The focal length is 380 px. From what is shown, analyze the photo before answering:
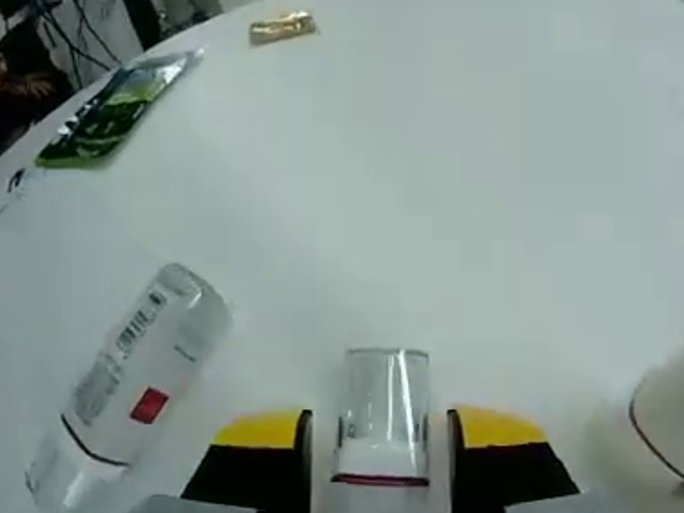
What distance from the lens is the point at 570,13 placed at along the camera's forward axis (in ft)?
0.99

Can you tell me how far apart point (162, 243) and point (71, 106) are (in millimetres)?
282

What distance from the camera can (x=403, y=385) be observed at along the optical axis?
108 millimetres

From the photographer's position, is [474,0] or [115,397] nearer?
[115,397]

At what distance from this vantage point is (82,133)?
10.39 inches

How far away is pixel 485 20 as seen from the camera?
0.947 ft

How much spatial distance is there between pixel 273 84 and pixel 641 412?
290 mm

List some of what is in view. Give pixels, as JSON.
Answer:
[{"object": "clear cap", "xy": [122, 387]}]

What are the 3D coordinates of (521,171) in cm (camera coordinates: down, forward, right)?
(-4.4, 17.9, 9.2)

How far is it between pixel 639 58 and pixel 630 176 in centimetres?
19.7

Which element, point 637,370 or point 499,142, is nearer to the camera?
point 637,370

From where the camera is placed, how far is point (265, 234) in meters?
0.18

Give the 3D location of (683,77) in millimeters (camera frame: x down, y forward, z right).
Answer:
(-172, 226, 322)

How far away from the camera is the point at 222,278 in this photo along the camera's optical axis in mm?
166

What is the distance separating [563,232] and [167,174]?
0.22m

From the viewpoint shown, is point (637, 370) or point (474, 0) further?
point (474, 0)

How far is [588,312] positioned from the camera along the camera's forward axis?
0.13 m

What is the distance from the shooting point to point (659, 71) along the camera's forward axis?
0.756 ft
